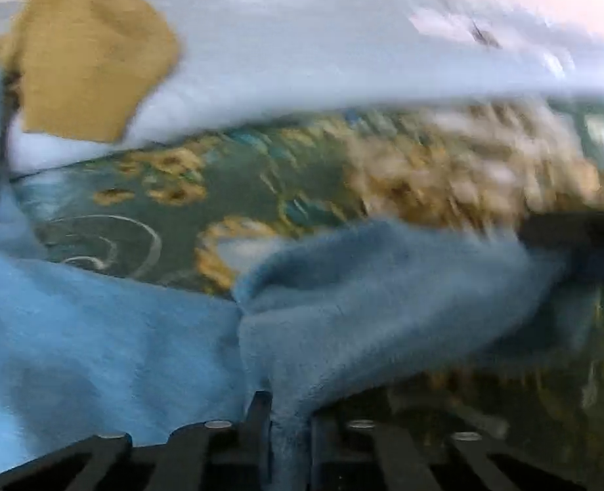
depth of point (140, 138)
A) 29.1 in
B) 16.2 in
B
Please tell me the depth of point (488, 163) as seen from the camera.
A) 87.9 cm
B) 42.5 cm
B
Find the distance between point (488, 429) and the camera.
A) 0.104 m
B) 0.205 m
B
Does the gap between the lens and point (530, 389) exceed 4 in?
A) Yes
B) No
A
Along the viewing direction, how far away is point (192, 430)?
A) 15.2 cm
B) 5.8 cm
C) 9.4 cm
C
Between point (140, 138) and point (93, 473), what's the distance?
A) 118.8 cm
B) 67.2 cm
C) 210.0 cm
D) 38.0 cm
D
